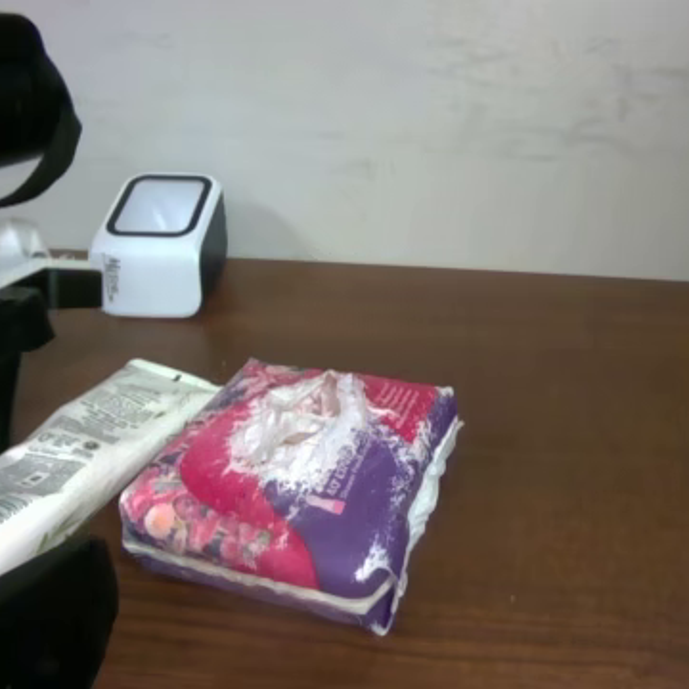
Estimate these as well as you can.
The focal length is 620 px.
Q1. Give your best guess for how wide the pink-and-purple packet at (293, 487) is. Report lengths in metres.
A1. ~0.126 m

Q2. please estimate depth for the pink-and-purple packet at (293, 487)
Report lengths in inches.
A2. ~10.4 in

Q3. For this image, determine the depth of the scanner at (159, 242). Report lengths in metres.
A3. ~0.500 m

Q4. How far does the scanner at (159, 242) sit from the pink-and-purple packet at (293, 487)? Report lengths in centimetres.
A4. ~31.7 cm

